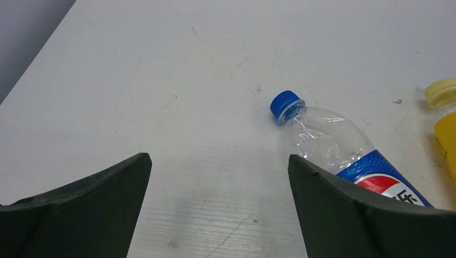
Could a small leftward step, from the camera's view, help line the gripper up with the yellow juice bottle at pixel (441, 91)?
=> no
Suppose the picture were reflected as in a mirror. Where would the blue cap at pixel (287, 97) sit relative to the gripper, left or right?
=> left
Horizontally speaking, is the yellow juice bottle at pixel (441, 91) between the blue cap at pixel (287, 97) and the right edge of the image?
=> yes
